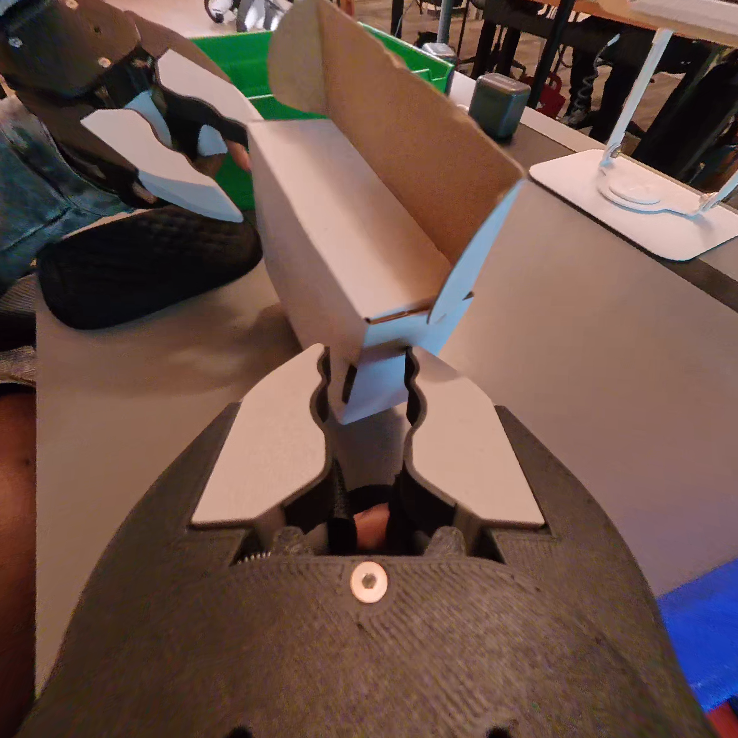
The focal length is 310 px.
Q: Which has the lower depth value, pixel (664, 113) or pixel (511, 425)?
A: Pixel (511, 425) is in front.
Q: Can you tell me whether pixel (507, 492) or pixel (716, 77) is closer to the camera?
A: Pixel (507, 492) sits closer.
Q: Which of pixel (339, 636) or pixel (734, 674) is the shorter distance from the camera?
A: Pixel (339, 636) is closest.
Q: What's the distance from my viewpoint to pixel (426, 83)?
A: Maybe 0.108 metres.
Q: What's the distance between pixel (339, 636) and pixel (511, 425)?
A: They're about 0.065 metres apart.
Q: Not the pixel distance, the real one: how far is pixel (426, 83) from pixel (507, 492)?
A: They're about 0.134 metres apart.
